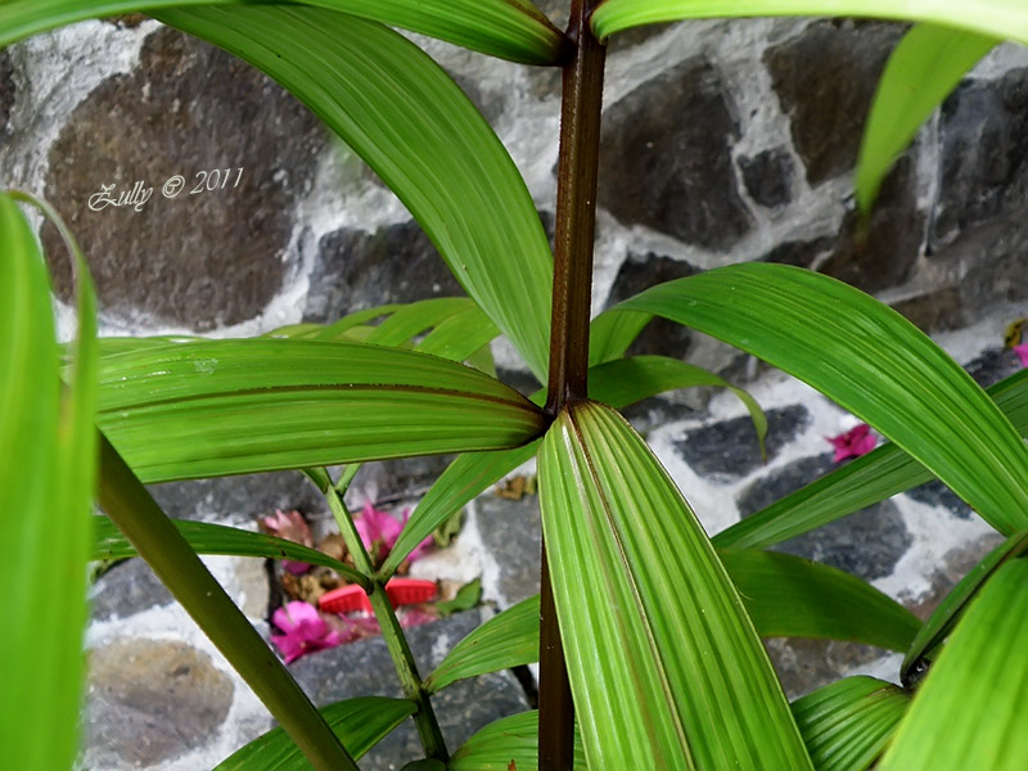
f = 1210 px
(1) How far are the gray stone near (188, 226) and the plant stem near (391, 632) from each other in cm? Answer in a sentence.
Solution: Measured point to point, the gray stone near (188, 226) and the plant stem near (391, 632) are 42.6 cm apart.
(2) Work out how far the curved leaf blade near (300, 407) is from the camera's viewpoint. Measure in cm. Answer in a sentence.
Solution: The distance between the lens and the curved leaf blade near (300, 407) is 42.5 cm.
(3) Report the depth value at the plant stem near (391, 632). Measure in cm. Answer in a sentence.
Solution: Measured from the camera, the plant stem near (391, 632) is 60.7 cm away.
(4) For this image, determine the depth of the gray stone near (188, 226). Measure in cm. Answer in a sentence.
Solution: The gray stone near (188, 226) is at a depth of 90.6 cm.
